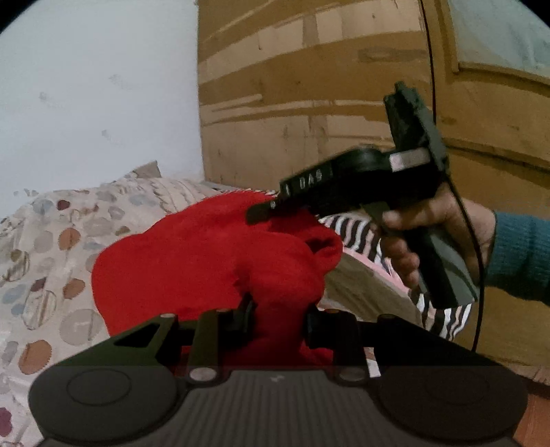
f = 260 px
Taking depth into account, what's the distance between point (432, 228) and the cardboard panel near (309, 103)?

It comes to 820 millimetres.

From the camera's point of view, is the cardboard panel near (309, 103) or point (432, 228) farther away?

The farther one is the cardboard panel near (309, 103).

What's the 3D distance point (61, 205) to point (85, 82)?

It comes to 994 millimetres.

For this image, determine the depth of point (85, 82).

887 millimetres, roughly.

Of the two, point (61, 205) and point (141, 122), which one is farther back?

The farther one is point (141, 122).

